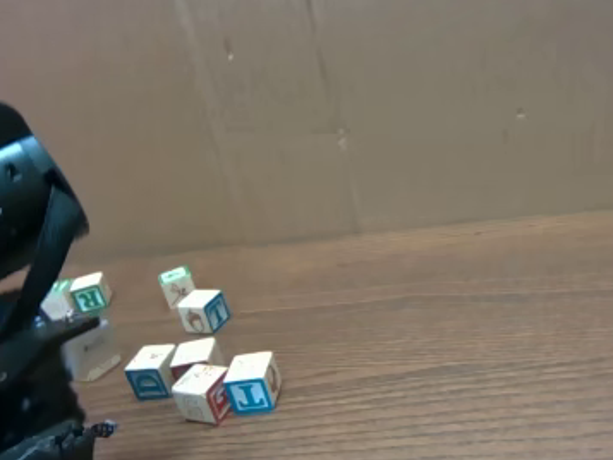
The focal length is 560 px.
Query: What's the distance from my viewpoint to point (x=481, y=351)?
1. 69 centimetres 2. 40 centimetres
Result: 2
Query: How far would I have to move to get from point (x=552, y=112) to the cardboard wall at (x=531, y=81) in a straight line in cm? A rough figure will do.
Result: 4 centimetres.
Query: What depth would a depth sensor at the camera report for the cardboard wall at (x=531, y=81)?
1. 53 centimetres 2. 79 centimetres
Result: 1
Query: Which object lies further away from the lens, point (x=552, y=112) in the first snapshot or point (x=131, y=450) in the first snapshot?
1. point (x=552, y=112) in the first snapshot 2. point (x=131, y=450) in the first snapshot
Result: 1
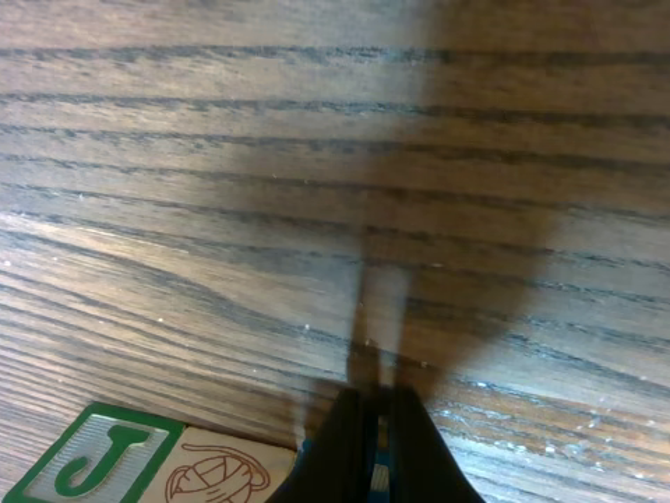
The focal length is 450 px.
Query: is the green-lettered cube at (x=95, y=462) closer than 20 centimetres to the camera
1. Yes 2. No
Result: 1
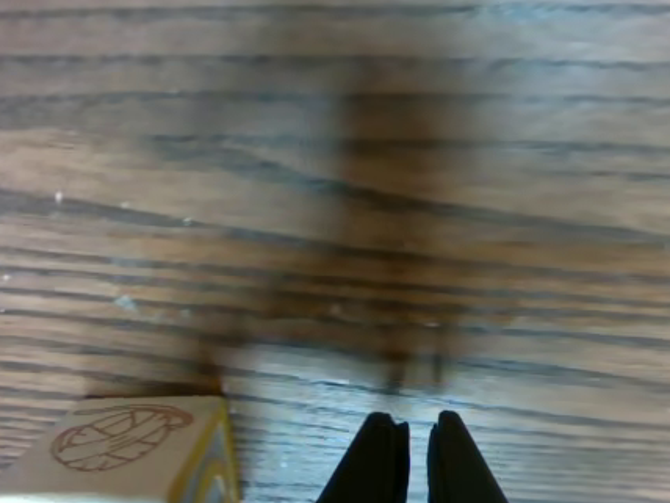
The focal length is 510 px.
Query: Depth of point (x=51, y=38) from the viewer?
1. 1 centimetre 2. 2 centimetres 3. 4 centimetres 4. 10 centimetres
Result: 4
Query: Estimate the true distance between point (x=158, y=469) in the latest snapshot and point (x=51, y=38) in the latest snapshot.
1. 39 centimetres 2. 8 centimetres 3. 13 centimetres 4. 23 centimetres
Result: 2
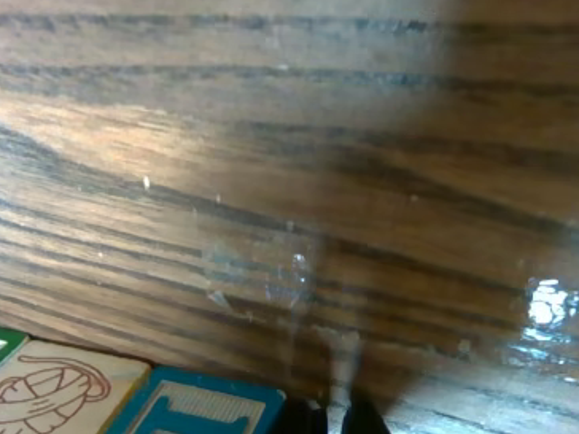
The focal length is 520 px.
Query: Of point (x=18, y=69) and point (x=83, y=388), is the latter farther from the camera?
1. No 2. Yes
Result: 2
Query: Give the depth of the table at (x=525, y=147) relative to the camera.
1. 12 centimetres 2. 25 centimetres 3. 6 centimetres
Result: 3
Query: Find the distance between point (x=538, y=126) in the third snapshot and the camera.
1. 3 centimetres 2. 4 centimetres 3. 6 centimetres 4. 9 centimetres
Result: 4
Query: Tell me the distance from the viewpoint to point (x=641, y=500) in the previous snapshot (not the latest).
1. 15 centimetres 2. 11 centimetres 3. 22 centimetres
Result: 2
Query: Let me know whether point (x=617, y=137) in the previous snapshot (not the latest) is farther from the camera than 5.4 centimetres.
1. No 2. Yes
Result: 2
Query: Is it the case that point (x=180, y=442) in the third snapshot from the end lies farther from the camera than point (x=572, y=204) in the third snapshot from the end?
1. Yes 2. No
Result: 1
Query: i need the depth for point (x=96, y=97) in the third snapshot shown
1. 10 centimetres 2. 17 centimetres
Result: 1
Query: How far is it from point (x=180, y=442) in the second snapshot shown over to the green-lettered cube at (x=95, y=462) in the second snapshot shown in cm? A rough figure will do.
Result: 2 centimetres.
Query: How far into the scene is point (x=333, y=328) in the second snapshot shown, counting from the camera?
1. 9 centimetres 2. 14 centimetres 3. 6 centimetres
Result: 1
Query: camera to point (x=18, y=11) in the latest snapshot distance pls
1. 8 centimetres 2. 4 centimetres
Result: 1
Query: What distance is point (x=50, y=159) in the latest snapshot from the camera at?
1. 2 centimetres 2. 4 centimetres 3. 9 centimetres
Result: 3
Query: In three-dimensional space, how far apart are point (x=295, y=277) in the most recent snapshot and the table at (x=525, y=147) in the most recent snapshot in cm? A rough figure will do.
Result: 4 centimetres.
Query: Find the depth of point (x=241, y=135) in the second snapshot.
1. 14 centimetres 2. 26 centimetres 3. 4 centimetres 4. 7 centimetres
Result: 4
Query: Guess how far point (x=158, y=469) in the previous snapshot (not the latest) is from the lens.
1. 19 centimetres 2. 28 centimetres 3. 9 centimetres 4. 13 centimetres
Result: 3
